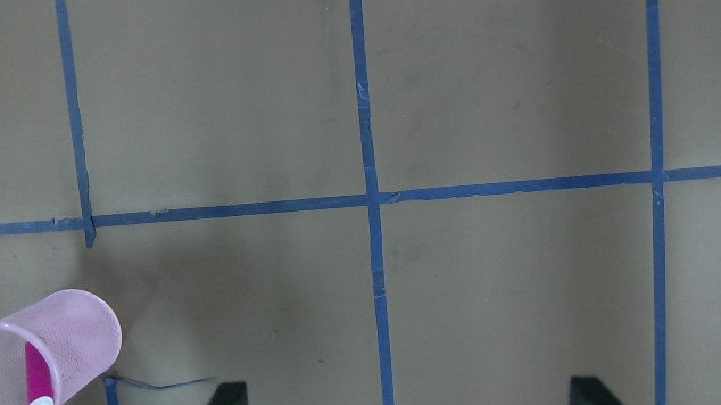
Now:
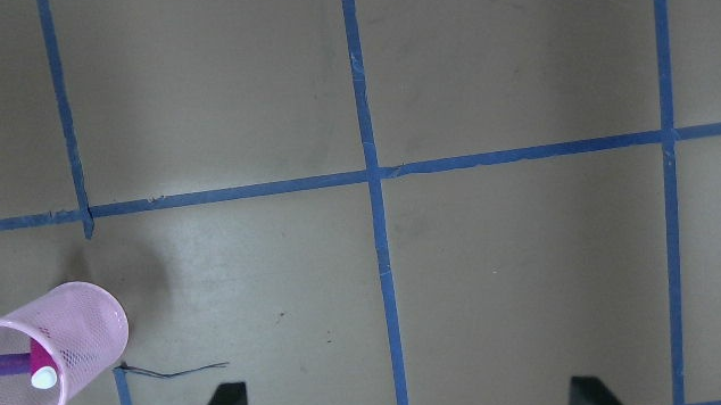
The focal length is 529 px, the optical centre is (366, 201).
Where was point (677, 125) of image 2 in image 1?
[666, 167]
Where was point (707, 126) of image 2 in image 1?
[695, 169]
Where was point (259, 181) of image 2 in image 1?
[262, 199]
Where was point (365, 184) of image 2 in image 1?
[365, 208]
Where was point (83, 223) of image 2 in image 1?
[85, 232]
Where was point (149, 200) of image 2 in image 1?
[152, 213]
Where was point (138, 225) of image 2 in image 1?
[139, 237]
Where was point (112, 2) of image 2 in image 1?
[129, 20]
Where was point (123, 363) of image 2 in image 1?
[114, 373]
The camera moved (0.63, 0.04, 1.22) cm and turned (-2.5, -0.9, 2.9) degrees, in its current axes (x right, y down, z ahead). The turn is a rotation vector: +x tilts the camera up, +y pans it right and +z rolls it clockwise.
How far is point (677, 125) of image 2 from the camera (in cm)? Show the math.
Match in image 1: (666, 167)
Lens distortion: small
With the camera's turn undone = (666, 167) rotated by (2.5, 0.9, -2.9) degrees = (676, 128)
Shift in y = 128 - 125 = 3 px, too small to triangulate
Estimated depth ≈ 42.1 cm
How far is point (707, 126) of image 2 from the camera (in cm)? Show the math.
Match in image 1: (695, 169)
Lens distortion: small
With the camera's turn undone = (695, 169) rotated by (2.5, 0.9, -2.9) degrees = (705, 128)
Shift in x = 705 - 707 = -2 px, too small to triangulate
Estimated depth ≈ 42.0 cm
